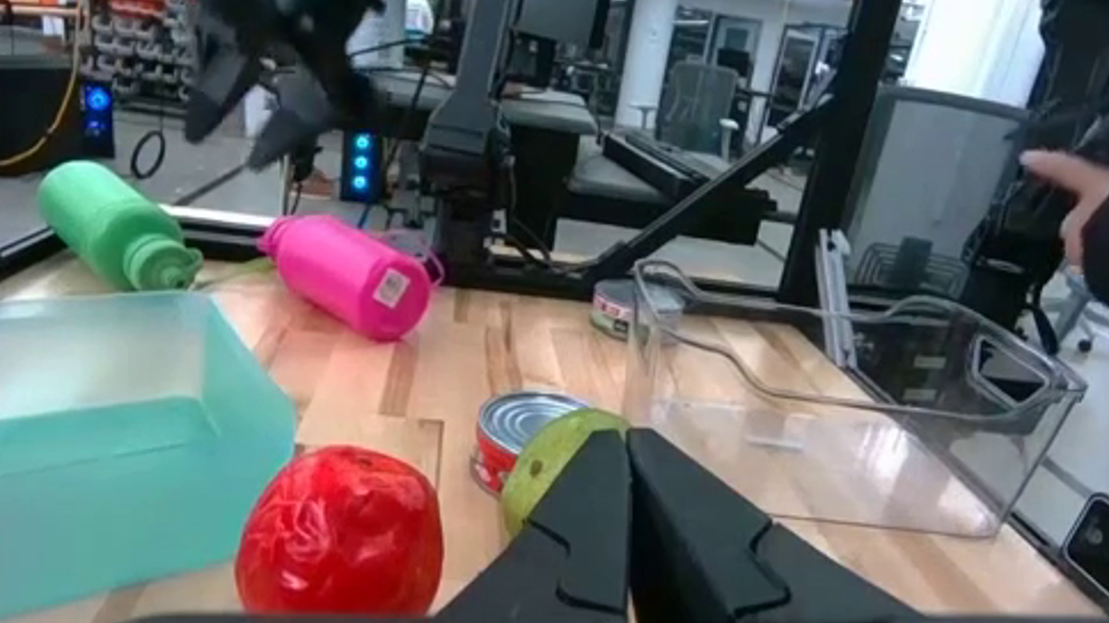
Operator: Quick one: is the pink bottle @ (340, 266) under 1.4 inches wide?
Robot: no
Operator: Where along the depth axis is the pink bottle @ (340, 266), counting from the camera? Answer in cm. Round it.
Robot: 59 centimeters
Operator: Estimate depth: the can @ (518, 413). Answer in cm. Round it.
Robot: 44 centimeters
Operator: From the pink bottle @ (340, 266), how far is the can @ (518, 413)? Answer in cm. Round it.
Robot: 23 centimeters
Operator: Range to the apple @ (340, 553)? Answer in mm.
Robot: 269 millimeters
